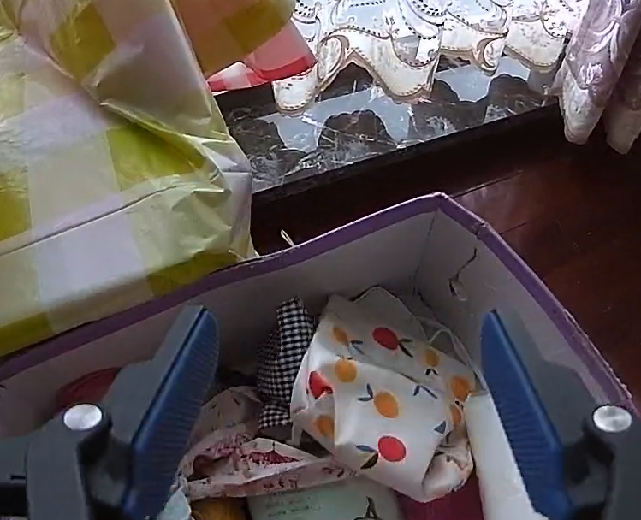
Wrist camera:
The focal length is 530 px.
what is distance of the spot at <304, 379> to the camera The camera is 265 mm from the spot at <304, 379>.
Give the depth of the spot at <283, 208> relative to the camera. Estimated at 1042 mm.
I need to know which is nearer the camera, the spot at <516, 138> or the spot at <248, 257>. Closer: the spot at <248, 257>
